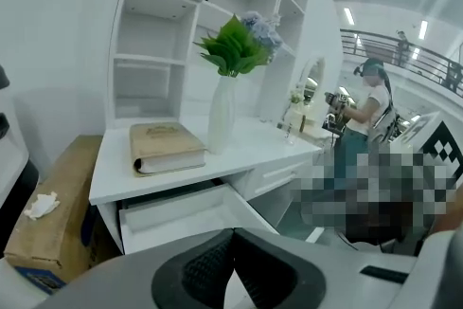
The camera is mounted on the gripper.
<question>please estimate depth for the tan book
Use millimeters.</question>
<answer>Somewhere near 288 mm.</answer>
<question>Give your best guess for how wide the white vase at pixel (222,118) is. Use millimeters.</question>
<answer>I'd put it at 63 mm.</answer>
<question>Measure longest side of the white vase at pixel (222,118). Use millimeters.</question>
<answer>205 mm.</answer>
